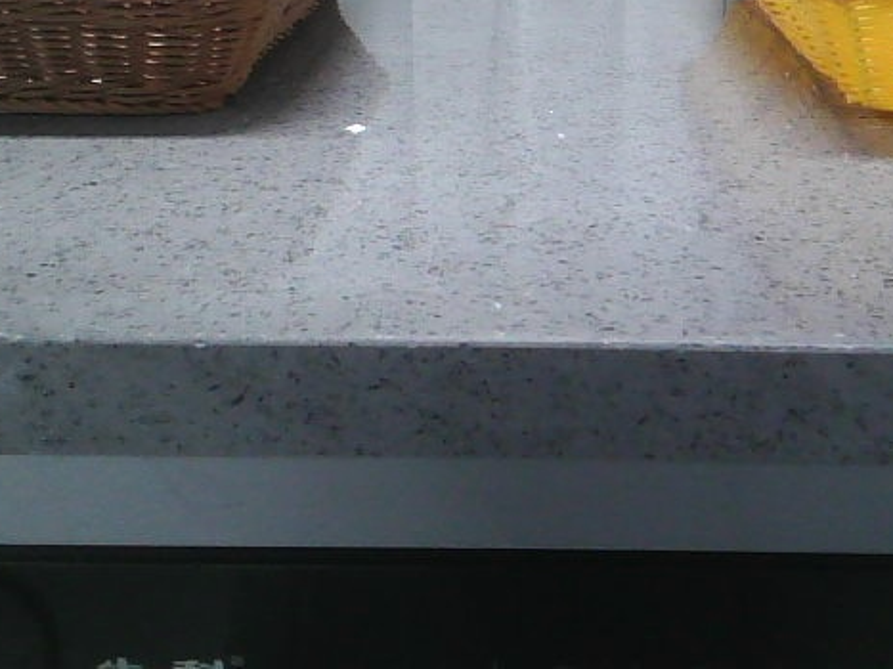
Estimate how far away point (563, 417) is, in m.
0.259
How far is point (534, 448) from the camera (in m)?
0.264
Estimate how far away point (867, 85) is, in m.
0.368
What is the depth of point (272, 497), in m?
0.297
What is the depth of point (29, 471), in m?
0.293
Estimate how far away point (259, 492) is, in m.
0.296
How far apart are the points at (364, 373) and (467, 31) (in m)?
0.639
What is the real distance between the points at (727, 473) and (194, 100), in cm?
26.7
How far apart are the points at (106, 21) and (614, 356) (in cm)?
24.5
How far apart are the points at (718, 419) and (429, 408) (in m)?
0.079
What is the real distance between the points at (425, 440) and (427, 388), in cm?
1.7
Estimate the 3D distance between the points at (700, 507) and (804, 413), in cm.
5.8
